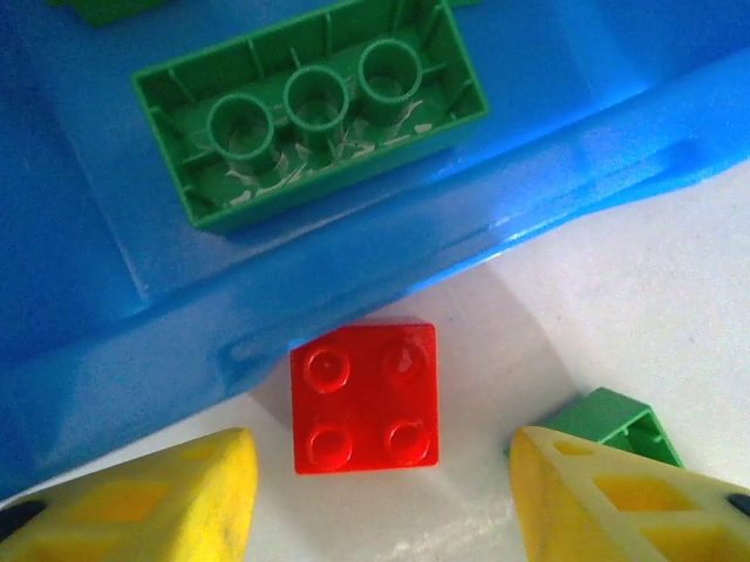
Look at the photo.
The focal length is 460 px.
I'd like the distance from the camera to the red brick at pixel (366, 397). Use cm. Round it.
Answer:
Approximately 10 cm.
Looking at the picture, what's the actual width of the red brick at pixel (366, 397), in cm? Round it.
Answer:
Maybe 3 cm.
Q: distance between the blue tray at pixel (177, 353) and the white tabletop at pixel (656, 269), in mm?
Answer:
About 123 mm apart.
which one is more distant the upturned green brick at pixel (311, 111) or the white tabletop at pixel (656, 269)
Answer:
The white tabletop sits farther back.
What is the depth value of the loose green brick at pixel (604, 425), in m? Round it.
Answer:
It's roughly 0.11 m from the lens.
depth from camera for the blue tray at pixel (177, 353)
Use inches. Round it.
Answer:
I'd say 2 in.
